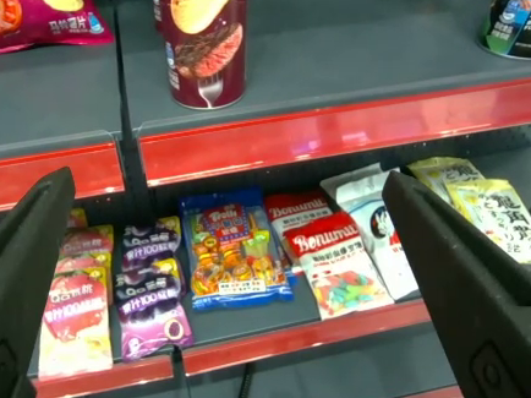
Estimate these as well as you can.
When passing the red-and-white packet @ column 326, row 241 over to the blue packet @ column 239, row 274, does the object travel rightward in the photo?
no
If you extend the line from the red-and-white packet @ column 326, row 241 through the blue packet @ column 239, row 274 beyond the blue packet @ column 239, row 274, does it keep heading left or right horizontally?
left
